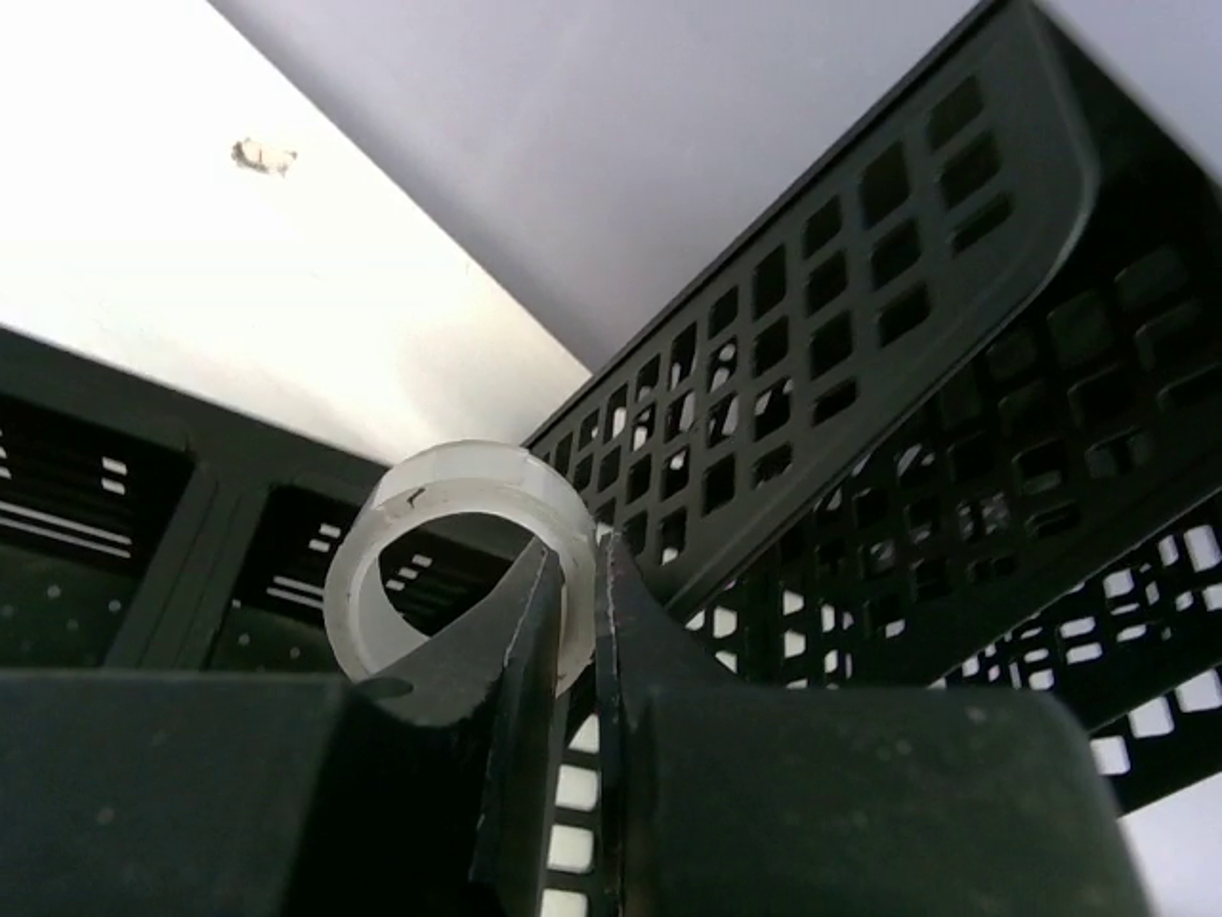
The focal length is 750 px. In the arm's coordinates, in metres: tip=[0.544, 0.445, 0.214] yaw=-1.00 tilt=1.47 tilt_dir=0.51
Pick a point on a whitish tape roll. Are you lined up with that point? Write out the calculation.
Whitish tape roll: at (468, 474)
Spot straight below the gripper: (345, 732)
Error right in the picture ≈ -0.031 m (measured in the arm's xy plane; from this camera angle, the point appears right of the landing spot)
Error up in the picture ≈ 0.001 m
Picture right, in the arm's axes = (cos(yaw), sin(yaw)) = (cos(-1.00), sin(-1.00)) = (0.540, -0.841)
Picture up, in the arm's axes = (-sin(yaw), cos(yaw)) = (0.841, 0.540)
Move = error right × picture right + error up × picture up = -0.031 × (0.540, -0.841) + 0.001 × (0.841, 0.540) = (-0.016, 0.027) m
Target = tip + move = (0.544, 0.445) + (-0.016, 0.027) = (0.528, 0.472) m
Length of the move = √((-0.016)² + 0.027²) = 0.031 m
Lined up (within 0.02 m)? 0.031 ≥ 0.02, so no
